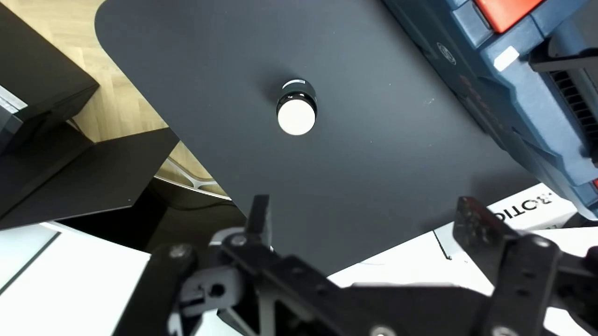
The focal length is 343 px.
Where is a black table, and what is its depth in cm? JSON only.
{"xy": [373, 177], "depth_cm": 68.5}
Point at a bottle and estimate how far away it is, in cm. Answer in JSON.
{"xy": [298, 91], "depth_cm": 52.2}
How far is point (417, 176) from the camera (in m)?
0.683
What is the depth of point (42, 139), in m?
1.245
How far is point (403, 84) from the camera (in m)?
0.597
